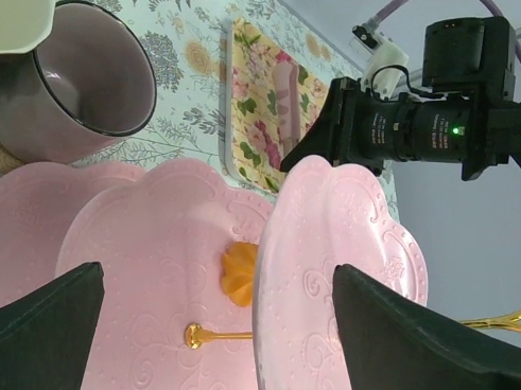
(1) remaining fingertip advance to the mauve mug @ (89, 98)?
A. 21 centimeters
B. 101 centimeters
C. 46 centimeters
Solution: A
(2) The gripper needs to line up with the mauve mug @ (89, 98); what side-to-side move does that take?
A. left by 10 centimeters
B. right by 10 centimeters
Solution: A
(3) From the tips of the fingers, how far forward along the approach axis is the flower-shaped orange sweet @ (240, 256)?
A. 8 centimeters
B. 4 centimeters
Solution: A
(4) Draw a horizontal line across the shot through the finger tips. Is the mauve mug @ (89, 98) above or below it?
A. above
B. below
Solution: A
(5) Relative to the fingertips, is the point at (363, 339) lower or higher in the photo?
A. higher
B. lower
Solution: B
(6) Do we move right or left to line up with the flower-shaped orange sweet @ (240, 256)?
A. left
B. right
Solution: B
